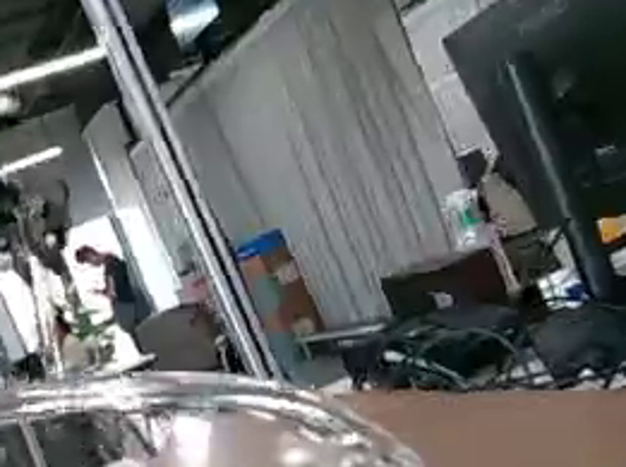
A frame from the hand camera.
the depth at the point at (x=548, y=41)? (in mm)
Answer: around 1177 mm
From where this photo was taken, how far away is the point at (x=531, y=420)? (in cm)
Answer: around 82 cm
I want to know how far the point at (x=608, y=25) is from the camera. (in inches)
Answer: around 43 in
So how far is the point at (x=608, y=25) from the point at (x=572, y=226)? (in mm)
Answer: around 227 mm
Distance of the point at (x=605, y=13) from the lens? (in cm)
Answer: around 109 cm
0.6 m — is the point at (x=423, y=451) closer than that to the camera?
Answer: no
